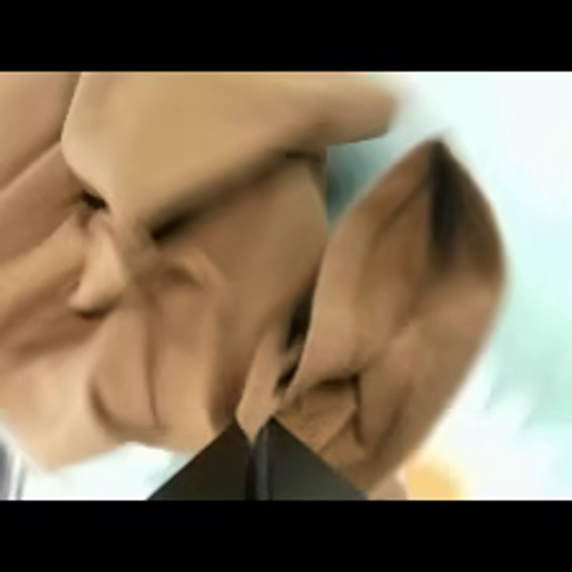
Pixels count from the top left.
Check whether the distance from the camera to the point at (412, 98) exceeds 0.2 m. Format: JSON
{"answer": true}

Please verify whether the lens is less than 0.12 m from the point at (491, 384). Format: JSON
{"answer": false}

Given the point at (517, 238) and the point at (266, 448), return the one farther from the camera. Format: JSON
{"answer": "point at (517, 238)"}

